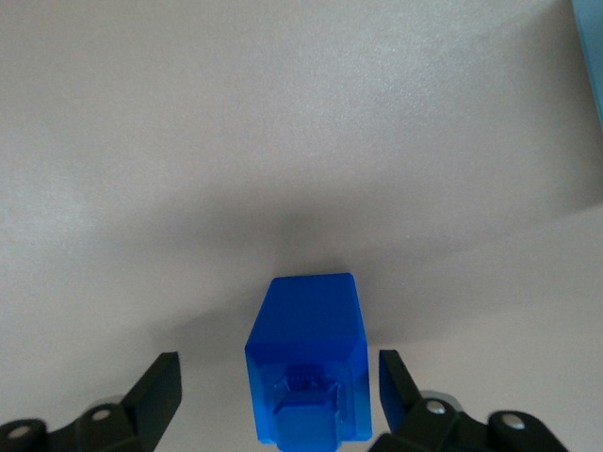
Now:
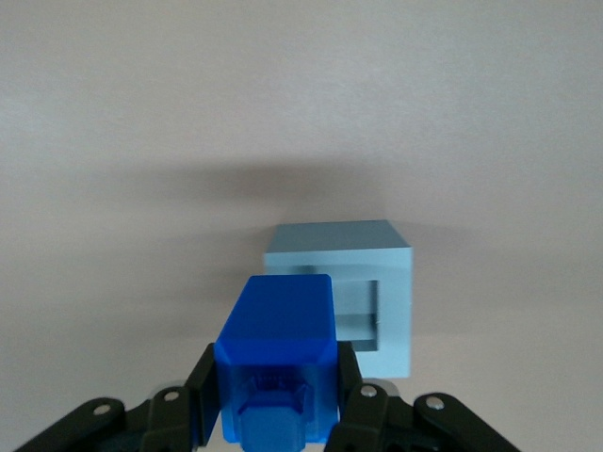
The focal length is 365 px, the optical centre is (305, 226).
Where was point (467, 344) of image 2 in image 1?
out of view
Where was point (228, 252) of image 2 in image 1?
[486, 80]
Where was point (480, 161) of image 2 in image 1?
out of view
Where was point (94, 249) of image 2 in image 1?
[260, 156]
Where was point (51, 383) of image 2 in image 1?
[247, 402]
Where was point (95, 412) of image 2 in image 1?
on the gripper
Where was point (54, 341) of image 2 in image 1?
[235, 334]
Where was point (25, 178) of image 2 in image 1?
[125, 74]
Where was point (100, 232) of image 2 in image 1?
[262, 122]
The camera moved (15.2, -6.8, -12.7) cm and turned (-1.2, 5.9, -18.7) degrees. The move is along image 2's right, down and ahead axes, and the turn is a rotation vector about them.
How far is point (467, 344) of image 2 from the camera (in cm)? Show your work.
In image 1: out of view, so can't triangulate
Depth by eye: about 32.2 cm
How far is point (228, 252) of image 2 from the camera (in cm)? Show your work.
In image 1: (486, 80)
Lens distortion: small
Corrected for the turn = (486, 80) rotated by (1.2, -5.9, 18.7) degrees = (479, 136)
Parallax in x = 479 - 228 = 251 px
Pixels from centre = 479 - 305 = 174 px
Depth = (focal length * move right - pixels from centre * move ahead) / parallax = (365 * 15.2 - 174 * (-12.7)) / 251 = (5548 - (-2209.8)) / 251 = 7757.8 / 251 = 30.9 cm
